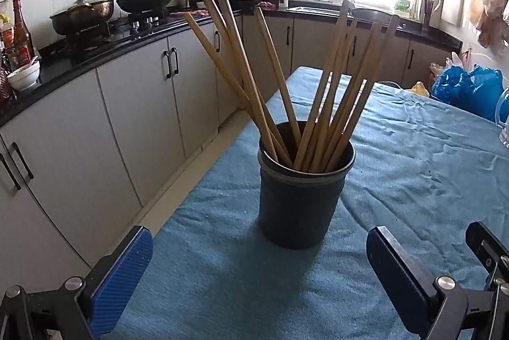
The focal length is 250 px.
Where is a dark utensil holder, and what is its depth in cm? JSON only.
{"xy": [306, 196], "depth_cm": 19.0}
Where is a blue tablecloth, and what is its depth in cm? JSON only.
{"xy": [407, 167], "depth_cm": 34.2}
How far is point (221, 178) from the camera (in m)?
0.313
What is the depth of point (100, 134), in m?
0.768
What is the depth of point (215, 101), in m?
1.532
